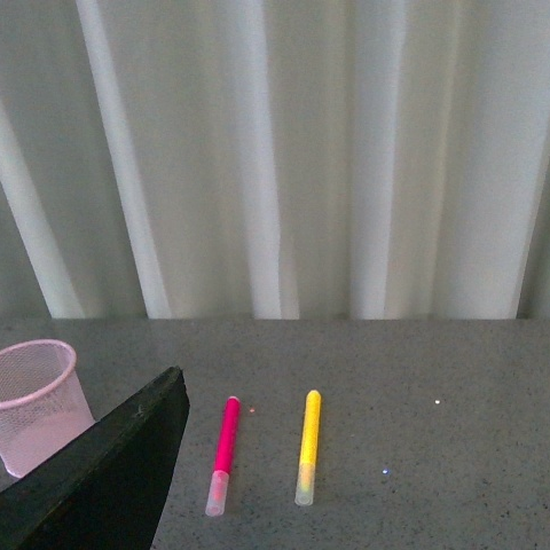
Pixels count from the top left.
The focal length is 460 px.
[request] If this photo were flipped left-to-right, would the pink pen @ [225, 455] appear to the right or left of the cup @ [13, 383]?
[reply] left
[request] If the cup @ [13, 383] and the pink pen @ [225, 455] swapped places, on which side of the cup @ [13, 383] would the pink pen @ [225, 455] then be in the image, right or left?
[reply] left
